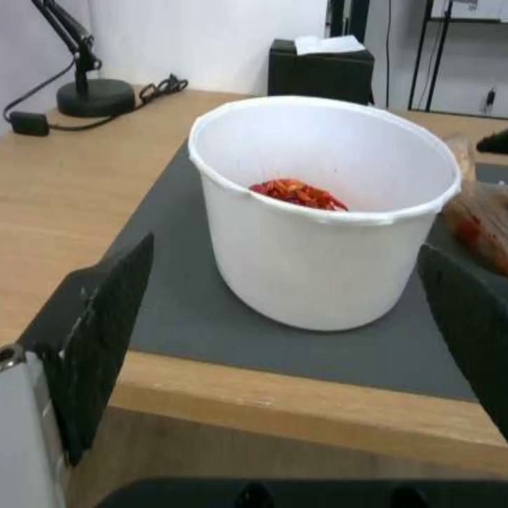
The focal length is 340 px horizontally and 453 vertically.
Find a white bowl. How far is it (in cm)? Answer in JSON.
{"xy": [313, 269], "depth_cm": 23.8}
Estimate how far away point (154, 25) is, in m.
0.799
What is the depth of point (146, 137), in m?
0.566
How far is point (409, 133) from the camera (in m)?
0.336
